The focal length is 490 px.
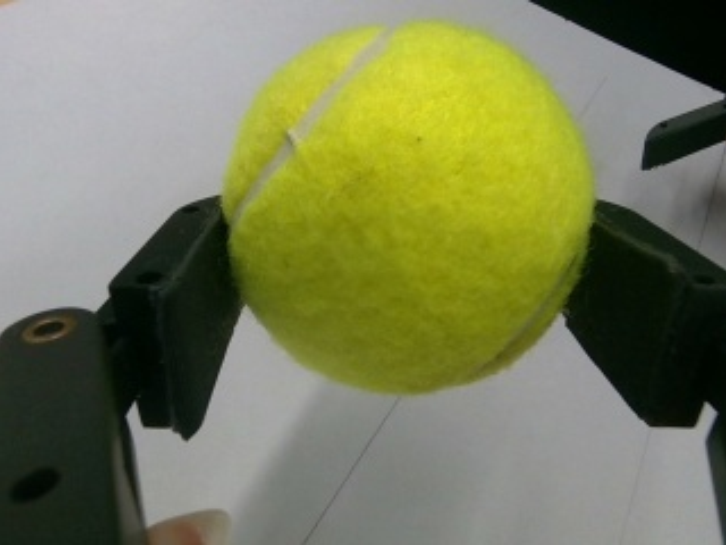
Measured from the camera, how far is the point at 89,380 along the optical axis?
0.206ft

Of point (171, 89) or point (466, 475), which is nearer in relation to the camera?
point (466, 475)

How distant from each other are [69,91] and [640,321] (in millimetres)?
276

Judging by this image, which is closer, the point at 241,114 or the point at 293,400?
the point at 293,400

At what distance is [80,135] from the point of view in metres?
0.234

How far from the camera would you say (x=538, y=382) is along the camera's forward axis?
20.4 centimetres

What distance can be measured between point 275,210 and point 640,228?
65mm

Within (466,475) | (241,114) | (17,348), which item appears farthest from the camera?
(241,114)

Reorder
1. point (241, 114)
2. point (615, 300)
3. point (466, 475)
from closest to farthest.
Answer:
point (615, 300)
point (466, 475)
point (241, 114)

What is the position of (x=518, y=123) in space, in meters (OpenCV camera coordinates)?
(0.025, -0.024, 0.078)

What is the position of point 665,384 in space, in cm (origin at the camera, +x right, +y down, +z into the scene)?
(5.0, 1.8, 8.0)

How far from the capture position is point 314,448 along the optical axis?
0.171 meters

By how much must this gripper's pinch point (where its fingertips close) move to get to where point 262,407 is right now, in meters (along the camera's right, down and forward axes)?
(-0.042, 0.053, 0.068)

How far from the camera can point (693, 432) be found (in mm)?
204

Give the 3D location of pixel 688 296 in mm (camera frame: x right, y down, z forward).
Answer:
(49, 4, 73)

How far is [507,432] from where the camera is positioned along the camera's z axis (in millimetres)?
188

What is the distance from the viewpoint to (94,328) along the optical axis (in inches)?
2.85

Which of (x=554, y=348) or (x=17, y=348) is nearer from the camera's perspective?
(x=17, y=348)

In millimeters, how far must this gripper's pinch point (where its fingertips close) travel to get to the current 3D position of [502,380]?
117

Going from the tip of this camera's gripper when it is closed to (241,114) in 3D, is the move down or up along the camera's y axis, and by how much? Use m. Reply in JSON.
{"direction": "up", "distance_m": 0.079}

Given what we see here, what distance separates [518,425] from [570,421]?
0.077 ft

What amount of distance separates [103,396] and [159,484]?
11.3 centimetres

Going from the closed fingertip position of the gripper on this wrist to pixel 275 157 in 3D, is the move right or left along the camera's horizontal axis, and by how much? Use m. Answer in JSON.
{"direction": "left", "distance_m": 0.020}

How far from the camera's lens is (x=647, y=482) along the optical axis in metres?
0.188

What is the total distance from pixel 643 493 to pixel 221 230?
0.607ft

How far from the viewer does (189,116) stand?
254mm

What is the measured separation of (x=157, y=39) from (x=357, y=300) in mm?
275
